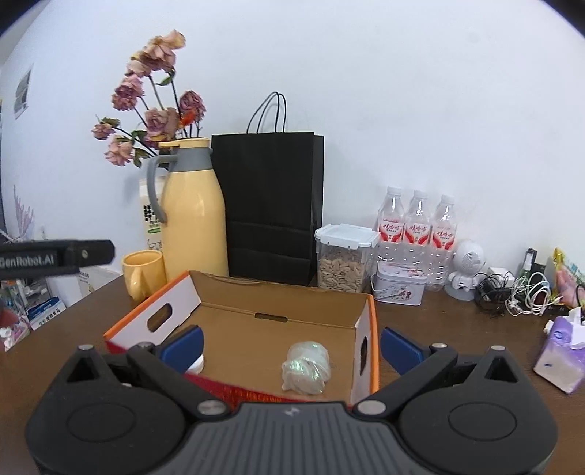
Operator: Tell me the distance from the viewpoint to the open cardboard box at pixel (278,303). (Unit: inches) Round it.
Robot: 18
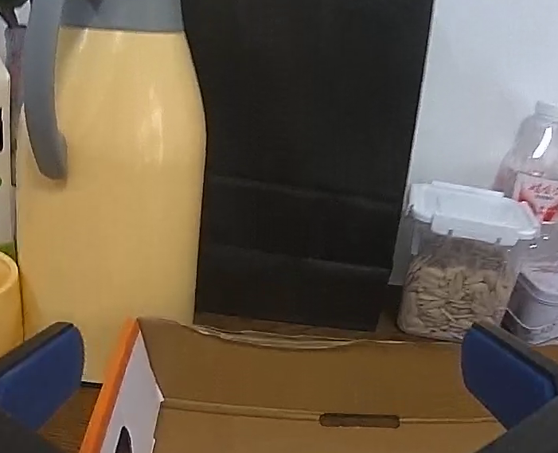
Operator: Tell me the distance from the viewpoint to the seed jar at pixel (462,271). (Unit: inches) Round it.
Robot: 20
